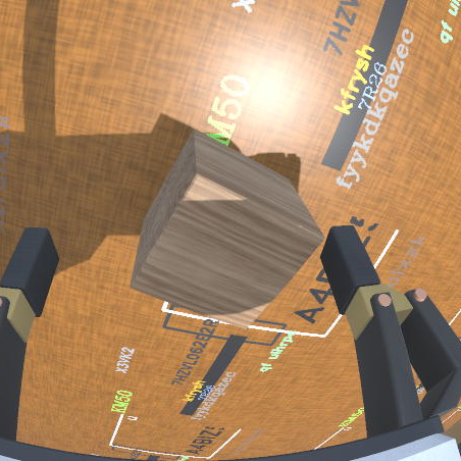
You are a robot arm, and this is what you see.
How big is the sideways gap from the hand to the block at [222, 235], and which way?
right by 1.2 centimetres
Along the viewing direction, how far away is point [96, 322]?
around 22.5 centimetres
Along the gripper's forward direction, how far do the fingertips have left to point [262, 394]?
around 1.7 centimetres
